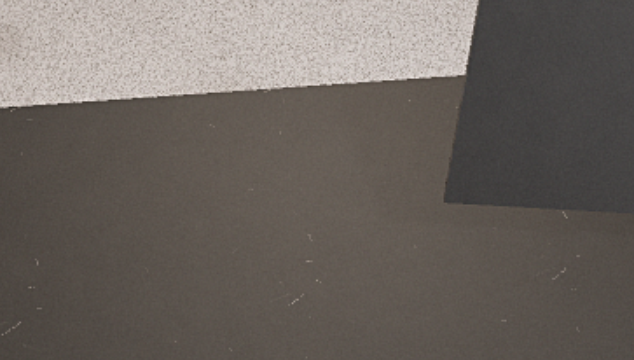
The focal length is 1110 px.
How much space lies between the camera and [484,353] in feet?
2.556

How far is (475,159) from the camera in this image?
647 mm

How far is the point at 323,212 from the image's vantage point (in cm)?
84.8

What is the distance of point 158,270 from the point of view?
81.8cm

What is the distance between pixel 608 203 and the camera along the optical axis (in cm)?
67.5

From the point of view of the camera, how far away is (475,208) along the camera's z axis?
850mm
